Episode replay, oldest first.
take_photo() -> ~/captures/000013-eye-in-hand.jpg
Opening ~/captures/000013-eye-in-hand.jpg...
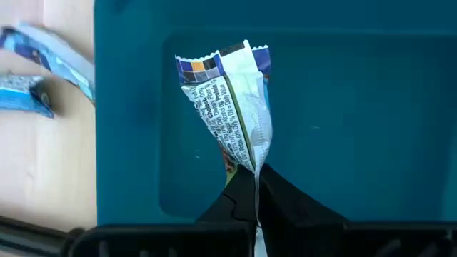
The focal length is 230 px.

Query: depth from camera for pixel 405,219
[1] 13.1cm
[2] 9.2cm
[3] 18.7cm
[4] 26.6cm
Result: [3]
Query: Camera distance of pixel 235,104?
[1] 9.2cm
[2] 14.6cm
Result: [1]
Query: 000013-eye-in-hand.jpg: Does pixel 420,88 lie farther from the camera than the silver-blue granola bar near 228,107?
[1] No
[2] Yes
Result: [2]
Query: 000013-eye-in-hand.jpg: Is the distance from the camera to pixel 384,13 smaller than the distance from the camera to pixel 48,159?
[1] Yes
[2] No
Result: [1]
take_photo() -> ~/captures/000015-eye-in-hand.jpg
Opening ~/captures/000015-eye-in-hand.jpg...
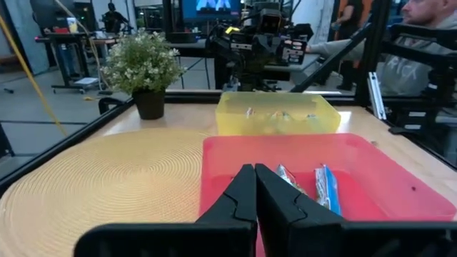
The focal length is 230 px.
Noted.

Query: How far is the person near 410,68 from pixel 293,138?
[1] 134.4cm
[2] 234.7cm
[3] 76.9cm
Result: [3]
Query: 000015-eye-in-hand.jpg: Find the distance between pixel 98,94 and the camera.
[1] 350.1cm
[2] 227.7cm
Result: [1]
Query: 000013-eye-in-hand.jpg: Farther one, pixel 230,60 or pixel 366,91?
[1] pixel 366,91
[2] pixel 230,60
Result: [1]
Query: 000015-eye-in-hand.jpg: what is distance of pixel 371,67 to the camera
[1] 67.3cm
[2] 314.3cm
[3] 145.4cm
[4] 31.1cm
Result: [1]
